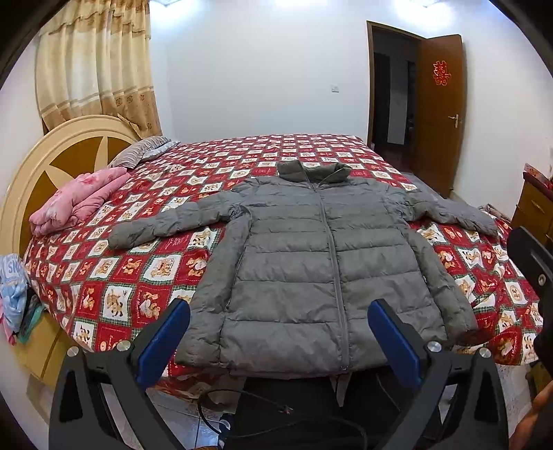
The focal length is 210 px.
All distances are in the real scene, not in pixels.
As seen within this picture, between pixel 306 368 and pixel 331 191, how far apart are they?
471mm

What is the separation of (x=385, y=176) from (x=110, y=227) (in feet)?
3.406

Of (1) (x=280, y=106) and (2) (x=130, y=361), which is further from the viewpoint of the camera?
(1) (x=280, y=106)

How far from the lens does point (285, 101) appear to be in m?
2.103

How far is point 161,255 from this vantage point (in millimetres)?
420

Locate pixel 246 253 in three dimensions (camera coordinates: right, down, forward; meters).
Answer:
(-0.061, 0.030, 0.393)

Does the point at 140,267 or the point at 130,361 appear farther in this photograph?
the point at 140,267

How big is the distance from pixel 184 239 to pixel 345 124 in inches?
96.65

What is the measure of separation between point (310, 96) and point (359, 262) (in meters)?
2.389

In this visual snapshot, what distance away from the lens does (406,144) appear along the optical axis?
3.555 meters

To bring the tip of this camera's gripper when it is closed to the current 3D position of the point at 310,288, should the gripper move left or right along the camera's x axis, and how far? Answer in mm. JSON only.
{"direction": "right", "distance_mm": 50}

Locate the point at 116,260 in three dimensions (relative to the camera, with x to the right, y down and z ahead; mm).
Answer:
(-391, 55, 402)

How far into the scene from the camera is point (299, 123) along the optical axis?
224.9cm

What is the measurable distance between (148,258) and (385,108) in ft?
14.803

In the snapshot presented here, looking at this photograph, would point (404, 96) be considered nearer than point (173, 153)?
No

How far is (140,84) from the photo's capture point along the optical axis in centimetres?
133.3

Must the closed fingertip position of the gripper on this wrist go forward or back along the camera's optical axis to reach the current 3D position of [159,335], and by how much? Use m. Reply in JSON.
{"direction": "back", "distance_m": 0.058}

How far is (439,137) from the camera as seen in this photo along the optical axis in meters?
1.770

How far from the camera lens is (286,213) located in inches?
19.41

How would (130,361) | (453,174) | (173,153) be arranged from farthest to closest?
1. (453,174)
2. (173,153)
3. (130,361)

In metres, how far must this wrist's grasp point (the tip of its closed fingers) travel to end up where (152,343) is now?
0.082

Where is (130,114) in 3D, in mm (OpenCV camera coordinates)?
(-1379, -1135, 1369)

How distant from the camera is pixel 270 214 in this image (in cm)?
49.6

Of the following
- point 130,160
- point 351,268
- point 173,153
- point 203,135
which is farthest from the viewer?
point 203,135

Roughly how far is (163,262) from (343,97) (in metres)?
2.554

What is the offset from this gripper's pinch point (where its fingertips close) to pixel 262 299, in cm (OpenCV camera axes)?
(-2.5, 6.1, 18.7)

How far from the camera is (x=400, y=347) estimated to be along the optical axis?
2.81 inches
